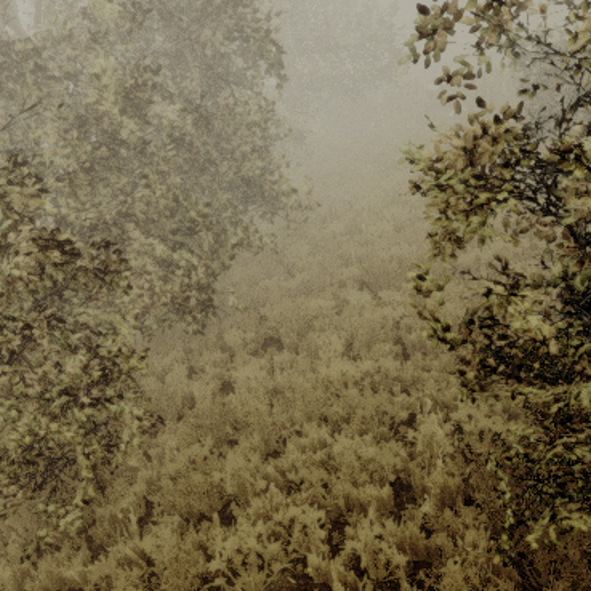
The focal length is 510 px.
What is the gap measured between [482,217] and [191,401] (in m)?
5.39

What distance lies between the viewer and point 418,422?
18.8 feet

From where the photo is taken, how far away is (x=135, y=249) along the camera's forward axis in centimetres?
726

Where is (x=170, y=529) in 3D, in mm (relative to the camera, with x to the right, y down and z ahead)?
(-1245, 2328, 4848)

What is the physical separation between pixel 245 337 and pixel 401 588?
4634 mm

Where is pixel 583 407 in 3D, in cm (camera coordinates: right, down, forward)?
(133, 53, 257)

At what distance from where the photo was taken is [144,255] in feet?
23.0

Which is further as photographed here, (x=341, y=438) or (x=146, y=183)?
(x=146, y=183)

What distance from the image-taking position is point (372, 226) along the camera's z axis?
11.2m

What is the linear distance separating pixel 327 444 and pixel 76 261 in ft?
10.1

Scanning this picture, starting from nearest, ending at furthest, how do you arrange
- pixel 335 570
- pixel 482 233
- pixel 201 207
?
pixel 482 233 < pixel 335 570 < pixel 201 207

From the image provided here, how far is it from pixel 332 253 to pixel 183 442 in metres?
5.14

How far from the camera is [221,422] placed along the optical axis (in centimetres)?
598

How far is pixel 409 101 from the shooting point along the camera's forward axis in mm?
25907

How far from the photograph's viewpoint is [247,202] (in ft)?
34.3

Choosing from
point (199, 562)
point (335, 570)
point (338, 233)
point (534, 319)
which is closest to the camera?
point (534, 319)

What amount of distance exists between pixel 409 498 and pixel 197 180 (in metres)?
5.98

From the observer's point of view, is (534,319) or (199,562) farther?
(199,562)

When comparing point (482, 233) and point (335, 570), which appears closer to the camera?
point (482, 233)

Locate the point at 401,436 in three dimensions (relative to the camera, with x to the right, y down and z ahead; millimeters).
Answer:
(1141, 1573, 5786)

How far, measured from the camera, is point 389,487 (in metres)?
4.74

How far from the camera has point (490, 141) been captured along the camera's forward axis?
8.10 ft

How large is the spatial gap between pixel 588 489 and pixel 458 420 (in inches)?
103
